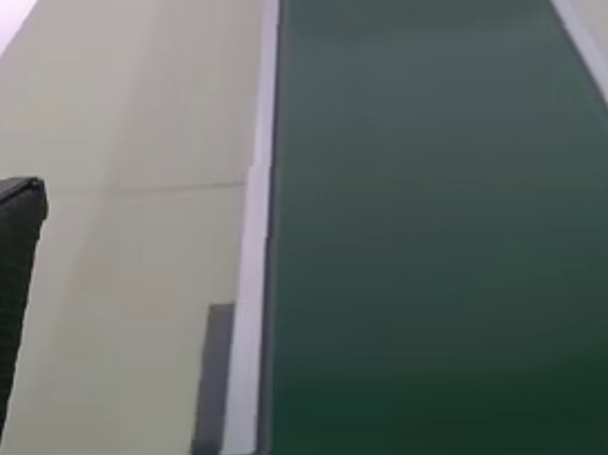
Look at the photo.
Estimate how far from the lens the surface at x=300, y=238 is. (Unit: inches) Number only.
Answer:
7.4
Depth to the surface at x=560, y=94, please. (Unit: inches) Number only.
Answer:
8.6
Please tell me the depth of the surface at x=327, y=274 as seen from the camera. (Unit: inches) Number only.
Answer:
7.0
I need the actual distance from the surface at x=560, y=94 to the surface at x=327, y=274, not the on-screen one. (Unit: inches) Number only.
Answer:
3.3
